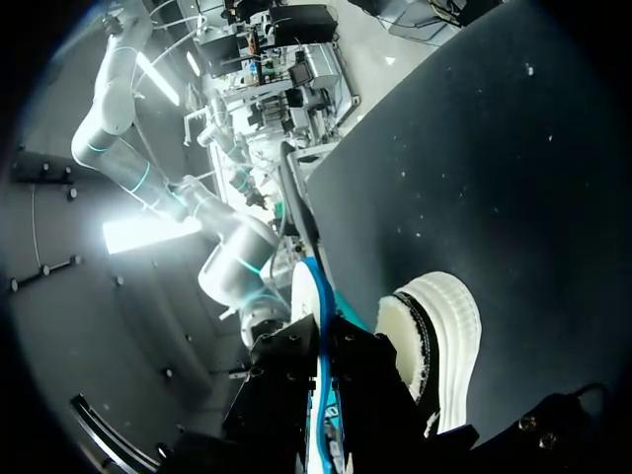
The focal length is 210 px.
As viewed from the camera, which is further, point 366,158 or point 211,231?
point 211,231

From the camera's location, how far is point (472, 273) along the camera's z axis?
10.8 cm

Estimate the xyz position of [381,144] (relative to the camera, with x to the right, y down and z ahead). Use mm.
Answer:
(54, -89, 169)

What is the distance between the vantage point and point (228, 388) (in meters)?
2.594

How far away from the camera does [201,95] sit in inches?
142.71

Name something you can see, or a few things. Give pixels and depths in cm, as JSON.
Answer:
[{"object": "insole", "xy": [316, 316], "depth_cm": 10.7}, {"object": "shoe", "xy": [434, 347], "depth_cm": 10.2}]

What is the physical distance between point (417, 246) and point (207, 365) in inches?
160.95

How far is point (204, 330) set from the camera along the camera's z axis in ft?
10.622

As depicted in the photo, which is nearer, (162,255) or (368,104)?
(368,104)

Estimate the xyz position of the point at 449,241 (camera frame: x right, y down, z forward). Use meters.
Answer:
(0.087, -0.001, 0.124)

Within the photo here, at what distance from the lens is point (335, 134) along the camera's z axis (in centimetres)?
215.7

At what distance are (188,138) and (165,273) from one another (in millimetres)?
2219

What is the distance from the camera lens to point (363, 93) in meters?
1.297

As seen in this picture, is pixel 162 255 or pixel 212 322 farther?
pixel 212 322

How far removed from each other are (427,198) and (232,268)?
32.2 centimetres

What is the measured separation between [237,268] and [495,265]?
35.9 cm

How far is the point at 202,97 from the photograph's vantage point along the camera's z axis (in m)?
3.674

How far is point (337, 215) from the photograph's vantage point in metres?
0.412
